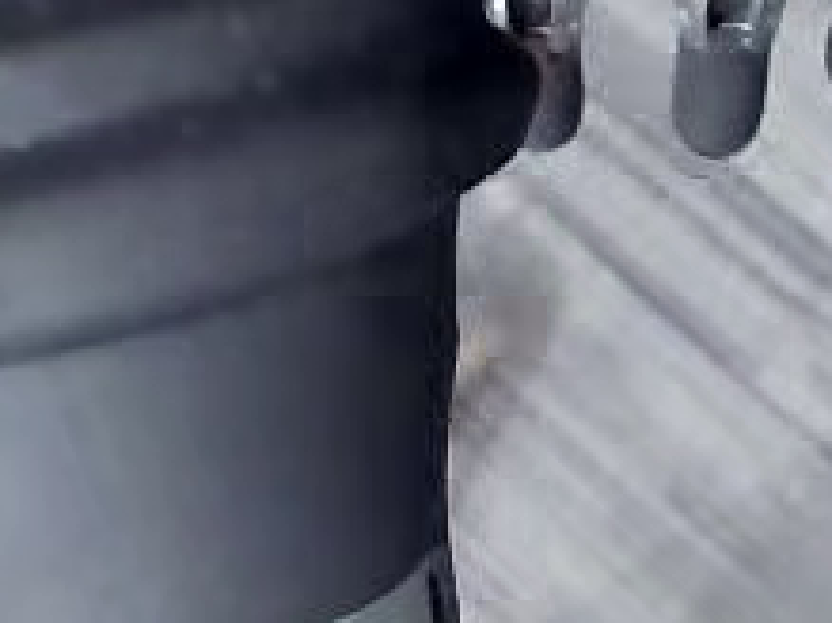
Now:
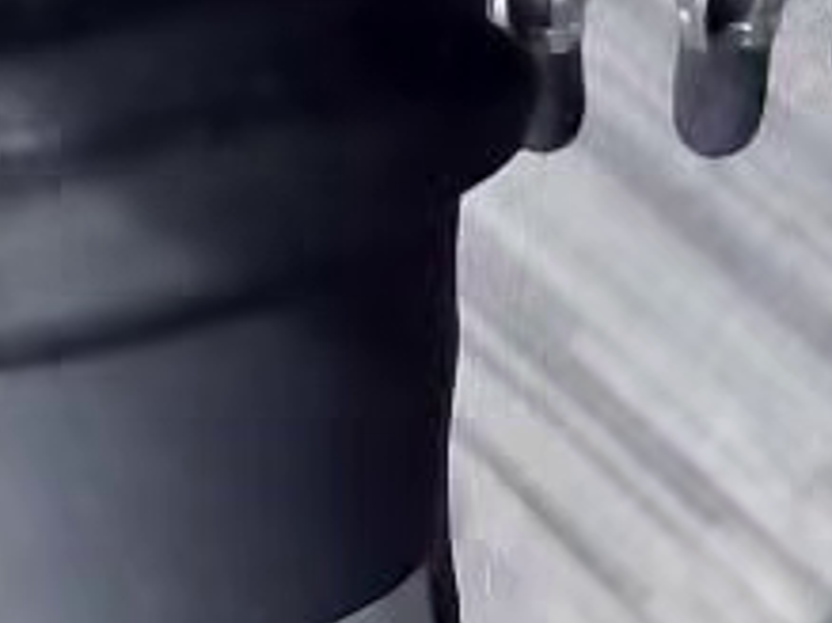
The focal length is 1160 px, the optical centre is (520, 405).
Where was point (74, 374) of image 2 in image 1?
on the gripper
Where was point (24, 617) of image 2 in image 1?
on the gripper
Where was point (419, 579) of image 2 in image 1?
on the gripper
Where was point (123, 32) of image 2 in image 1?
on the gripper
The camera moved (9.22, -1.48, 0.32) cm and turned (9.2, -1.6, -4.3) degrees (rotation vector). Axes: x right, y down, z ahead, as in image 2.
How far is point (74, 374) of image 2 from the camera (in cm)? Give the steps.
Same point in image 1: it moves with the camera, so can't triangulate
Depth by eye ~ 5.4 cm
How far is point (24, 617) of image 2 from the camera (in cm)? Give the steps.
Same point in image 1: it moves with the camera, so can't triangulate
Depth by eye ~ 6.0 cm
